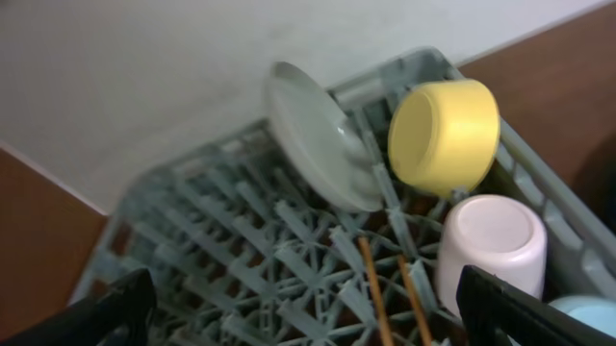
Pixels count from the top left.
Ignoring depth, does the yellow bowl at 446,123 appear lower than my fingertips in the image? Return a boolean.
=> False.
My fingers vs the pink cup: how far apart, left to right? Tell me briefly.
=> About 119 millimeters to the right, I think.
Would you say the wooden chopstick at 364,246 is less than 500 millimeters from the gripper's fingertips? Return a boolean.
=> true
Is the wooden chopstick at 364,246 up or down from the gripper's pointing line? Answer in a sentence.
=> It's down in the gripper's frame.
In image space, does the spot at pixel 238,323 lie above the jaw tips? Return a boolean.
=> False.
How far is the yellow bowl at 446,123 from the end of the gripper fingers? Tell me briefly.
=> Around 218 millimeters to the yellow bowl.
